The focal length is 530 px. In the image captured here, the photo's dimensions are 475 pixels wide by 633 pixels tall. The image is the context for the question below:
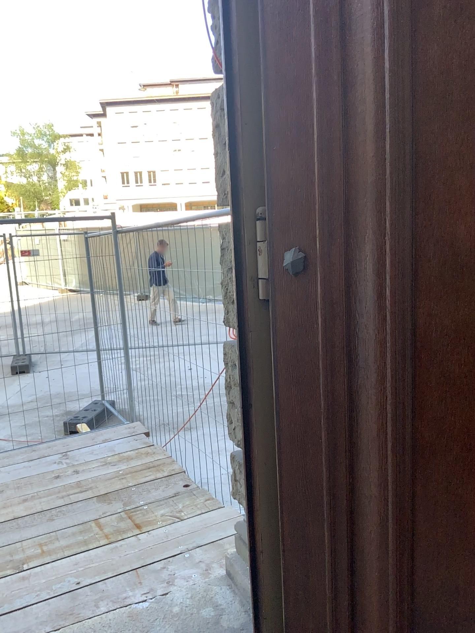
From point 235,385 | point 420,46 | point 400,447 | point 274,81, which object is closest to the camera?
point 420,46

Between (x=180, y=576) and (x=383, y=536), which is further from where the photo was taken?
(x=180, y=576)

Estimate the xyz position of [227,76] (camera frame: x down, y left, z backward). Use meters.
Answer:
(-0.59, 0.02, -1.33)

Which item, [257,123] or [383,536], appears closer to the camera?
[383,536]

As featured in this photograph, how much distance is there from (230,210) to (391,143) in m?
0.47

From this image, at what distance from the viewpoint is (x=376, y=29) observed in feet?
3.36

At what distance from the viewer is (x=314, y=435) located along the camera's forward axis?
4.15 feet

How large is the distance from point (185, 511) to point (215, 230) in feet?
5.26

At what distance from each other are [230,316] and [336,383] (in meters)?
0.35

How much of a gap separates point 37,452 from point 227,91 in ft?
11.3

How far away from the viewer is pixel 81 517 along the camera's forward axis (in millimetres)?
3023

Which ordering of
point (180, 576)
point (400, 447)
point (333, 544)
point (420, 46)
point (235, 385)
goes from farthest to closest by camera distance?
point (180, 576), point (235, 385), point (333, 544), point (400, 447), point (420, 46)

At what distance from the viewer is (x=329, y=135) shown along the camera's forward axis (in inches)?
44.4

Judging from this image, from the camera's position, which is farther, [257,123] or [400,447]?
[257,123]

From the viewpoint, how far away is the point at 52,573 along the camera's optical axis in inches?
98.8

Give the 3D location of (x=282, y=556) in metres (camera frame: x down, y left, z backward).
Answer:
(0.68, -0.13, -1.46)

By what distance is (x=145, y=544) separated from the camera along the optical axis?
2.69 meters

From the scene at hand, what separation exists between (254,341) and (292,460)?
12.3 inches

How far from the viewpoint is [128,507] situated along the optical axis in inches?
122

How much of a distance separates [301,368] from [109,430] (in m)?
3.49

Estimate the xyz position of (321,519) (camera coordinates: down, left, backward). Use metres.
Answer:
(0.51, -0.21, -1.28)

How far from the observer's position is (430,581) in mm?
1131

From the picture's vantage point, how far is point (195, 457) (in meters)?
4.40
